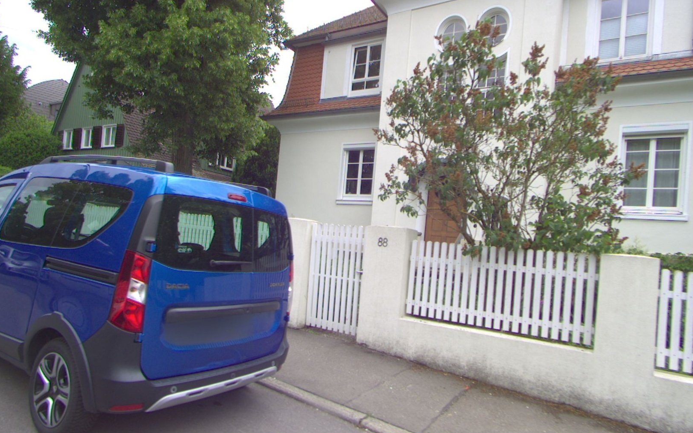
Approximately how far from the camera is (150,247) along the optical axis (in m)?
2.60

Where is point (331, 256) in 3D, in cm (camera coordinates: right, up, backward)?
(-22, -57, -626)

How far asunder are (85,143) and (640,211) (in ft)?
78.4

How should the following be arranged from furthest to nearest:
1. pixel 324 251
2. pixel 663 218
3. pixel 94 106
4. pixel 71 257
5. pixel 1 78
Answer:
pixel 1 78 > pixel 94 106 > pixel 663 218 > pixel 324 251 > pixel 71 257

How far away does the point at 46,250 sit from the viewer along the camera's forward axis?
2.89 meters

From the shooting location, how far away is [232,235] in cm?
416

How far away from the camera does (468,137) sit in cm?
434

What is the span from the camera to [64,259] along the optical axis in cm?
281

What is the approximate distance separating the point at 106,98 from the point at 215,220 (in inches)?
446

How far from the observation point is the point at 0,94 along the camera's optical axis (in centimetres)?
2251

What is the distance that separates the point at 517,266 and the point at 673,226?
19.9ft

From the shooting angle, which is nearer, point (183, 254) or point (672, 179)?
point (183, 254)

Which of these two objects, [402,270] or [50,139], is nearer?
[402,270]

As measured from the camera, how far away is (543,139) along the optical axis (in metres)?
4.30

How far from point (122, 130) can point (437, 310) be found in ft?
63.8

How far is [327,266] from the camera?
6.27 metres

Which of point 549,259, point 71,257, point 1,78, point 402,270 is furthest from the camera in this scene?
point 1,78

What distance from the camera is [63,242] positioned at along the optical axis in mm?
2932

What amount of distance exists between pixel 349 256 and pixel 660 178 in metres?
7.74

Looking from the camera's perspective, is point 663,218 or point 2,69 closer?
point 663,218

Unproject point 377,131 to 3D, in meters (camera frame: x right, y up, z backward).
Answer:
(0.41, 1.07, -5.61)

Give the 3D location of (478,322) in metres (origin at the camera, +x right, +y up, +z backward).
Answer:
(1.65, -1.28, -5.19)

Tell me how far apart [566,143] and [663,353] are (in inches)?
90.0
